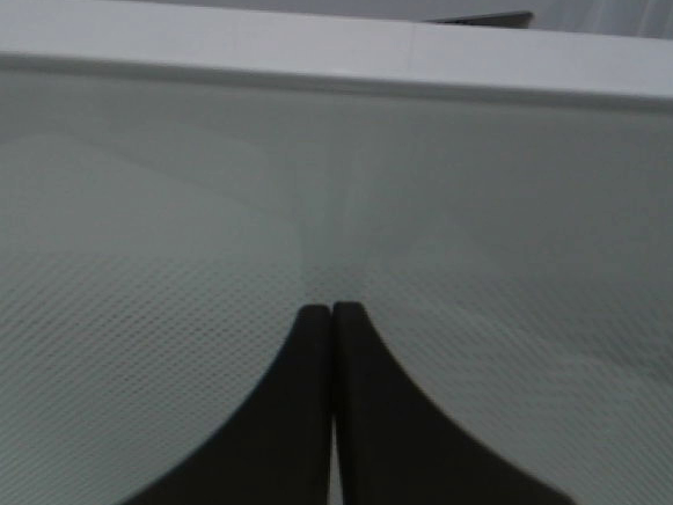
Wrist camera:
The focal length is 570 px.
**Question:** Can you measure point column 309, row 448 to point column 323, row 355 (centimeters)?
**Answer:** 2.7 cm

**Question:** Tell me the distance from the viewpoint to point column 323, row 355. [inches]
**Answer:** 3.8 in

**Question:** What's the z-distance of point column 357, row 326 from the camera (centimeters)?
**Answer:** 10.6 cm

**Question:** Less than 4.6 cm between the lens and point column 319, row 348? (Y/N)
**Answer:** N

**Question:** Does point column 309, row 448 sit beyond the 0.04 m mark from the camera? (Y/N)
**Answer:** Y

